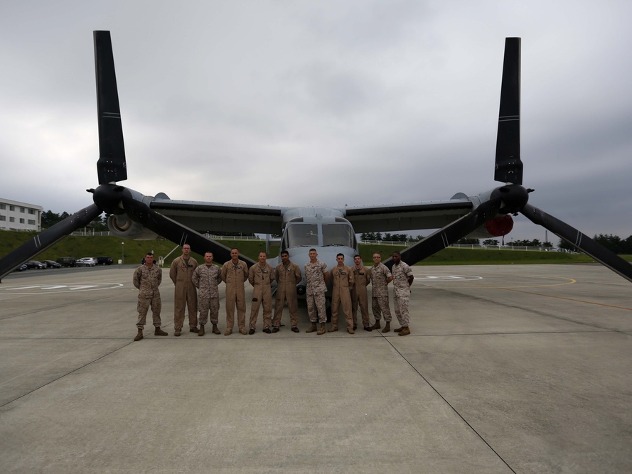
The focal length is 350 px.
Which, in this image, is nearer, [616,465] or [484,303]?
[616,465]

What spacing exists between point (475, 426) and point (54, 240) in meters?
9.99

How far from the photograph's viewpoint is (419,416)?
10.6 feet

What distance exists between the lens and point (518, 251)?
59073 mm

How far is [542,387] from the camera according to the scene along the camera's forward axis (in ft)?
12.9

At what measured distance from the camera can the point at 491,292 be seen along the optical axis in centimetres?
1319

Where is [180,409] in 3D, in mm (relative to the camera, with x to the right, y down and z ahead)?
(-1327, 1697, 3388)

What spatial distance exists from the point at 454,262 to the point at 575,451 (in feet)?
167

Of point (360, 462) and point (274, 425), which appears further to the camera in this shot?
point (274, 425)

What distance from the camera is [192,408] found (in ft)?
11.2

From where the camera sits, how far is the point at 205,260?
7.08 meters

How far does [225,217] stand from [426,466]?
11.1 m

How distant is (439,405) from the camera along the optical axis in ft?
11.4

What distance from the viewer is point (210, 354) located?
17.4 ft

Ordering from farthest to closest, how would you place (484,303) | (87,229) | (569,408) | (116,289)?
(87,229) → (116,289) → (484,303) → (569,408)

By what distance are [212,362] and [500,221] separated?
10536mm

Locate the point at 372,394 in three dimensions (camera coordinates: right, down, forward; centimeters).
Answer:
(61, 169, 377)

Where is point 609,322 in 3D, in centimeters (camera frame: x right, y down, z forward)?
(613, 180, 742)

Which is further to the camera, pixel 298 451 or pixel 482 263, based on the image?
pixel 482 263

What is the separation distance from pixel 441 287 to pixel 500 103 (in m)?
8.07

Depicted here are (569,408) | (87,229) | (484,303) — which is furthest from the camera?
(87,229)

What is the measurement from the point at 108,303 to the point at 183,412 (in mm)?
9053

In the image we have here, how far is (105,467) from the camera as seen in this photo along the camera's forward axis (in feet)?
8.01
